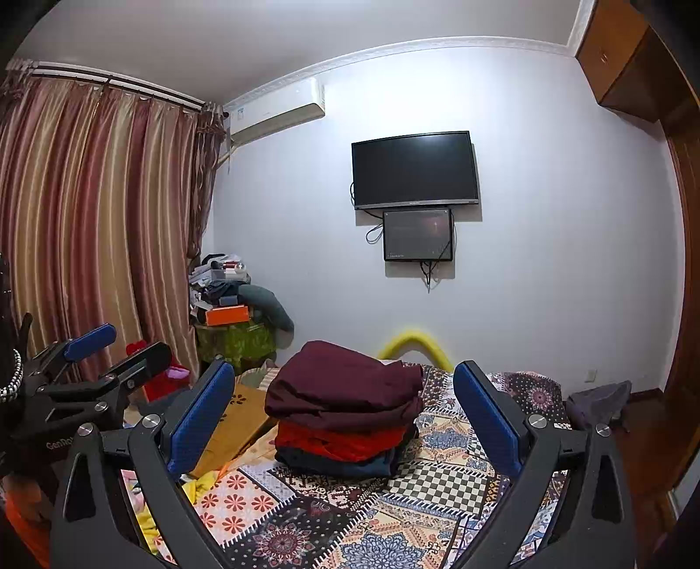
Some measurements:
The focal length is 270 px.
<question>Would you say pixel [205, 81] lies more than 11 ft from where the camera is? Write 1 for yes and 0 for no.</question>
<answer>0</answer>
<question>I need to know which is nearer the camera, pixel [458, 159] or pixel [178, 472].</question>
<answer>pixel [178, 472]</answer>
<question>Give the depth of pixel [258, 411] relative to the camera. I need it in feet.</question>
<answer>approximately 2.9 ft</answer>
